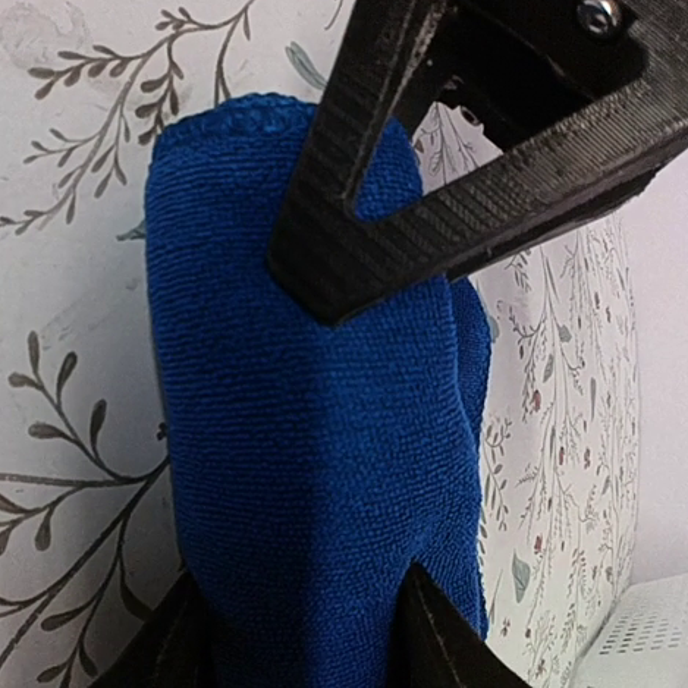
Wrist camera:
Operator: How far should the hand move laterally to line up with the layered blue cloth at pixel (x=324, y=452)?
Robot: 3mm to the right.
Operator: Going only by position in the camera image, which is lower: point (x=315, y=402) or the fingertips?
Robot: The fingertips.
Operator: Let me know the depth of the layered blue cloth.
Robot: 75mm.
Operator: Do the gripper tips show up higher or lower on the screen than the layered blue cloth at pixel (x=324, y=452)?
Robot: Lower.
